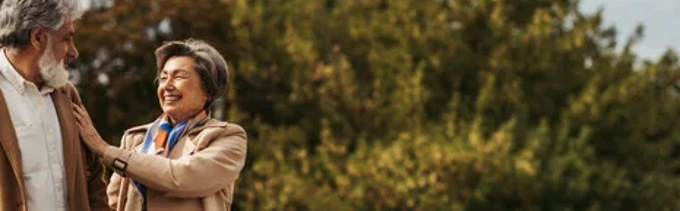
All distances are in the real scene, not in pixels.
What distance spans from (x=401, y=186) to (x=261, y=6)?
5037 mm

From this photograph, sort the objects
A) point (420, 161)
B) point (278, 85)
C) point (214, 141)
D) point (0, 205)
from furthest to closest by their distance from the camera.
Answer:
point (278, 85)
point (420, 161)
point (214, 141)
point (0, 205)

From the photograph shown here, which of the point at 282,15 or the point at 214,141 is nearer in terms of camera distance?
the point at 214,141

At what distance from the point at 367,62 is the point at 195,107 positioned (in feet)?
57.3

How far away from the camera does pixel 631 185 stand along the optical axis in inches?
812

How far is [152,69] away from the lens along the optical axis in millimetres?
20660

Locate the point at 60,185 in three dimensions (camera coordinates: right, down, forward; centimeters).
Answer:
(-85, 24, 383)

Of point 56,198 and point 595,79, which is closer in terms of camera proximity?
point 56,198

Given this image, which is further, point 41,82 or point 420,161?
point 420,161

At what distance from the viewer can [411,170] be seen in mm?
19077

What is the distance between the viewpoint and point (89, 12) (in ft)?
68.7

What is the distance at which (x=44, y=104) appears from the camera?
12.7 ft

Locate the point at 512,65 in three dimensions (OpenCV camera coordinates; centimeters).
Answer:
(288, -67, 2128)

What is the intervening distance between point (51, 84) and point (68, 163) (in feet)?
0.82

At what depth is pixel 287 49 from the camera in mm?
20808

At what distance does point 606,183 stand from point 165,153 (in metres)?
16.9

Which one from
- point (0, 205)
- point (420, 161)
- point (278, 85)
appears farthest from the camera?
point (278, 85)

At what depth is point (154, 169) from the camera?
4118 millimetres

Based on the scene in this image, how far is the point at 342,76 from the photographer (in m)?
20.3

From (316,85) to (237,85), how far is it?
1.56 metres

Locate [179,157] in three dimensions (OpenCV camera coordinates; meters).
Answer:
(-0.55, 0.18, 4.33)

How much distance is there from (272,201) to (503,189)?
3.52 meters

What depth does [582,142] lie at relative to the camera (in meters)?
20.2
